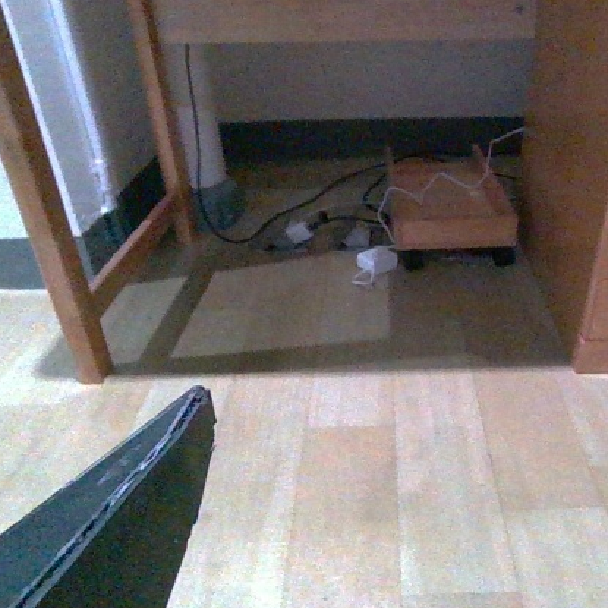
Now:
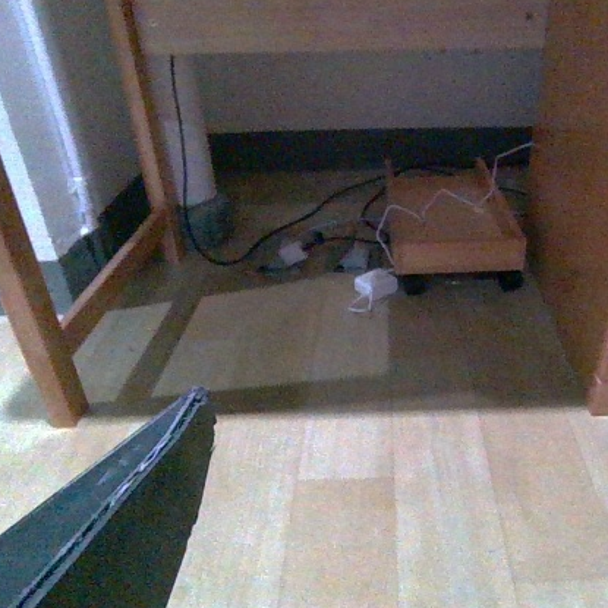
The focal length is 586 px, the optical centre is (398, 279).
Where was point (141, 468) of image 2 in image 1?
on the gripper
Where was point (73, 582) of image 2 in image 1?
on the gripper
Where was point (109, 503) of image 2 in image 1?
on the gripper
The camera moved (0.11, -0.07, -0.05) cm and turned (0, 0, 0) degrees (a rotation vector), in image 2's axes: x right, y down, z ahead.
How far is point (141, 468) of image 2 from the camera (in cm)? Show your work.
In image 1: it moves with the camera, so can't triangulate
Depth by eye ≈ 7.7 cm
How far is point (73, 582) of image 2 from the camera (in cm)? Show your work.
In image 1: it moves with the camera, so can't triangulate
Depth by eye ≈ 6.4 cm
